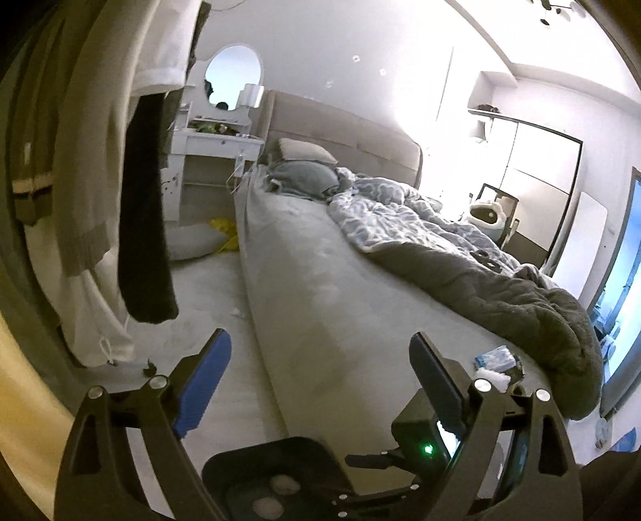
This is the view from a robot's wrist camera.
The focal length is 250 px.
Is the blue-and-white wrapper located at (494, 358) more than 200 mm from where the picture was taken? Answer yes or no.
yes
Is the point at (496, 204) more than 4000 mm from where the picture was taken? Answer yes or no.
no
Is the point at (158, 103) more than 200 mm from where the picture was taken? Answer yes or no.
yes
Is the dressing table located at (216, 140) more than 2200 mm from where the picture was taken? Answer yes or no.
no
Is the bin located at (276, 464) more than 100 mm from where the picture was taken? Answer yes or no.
yes
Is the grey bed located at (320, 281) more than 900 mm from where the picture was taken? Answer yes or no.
no
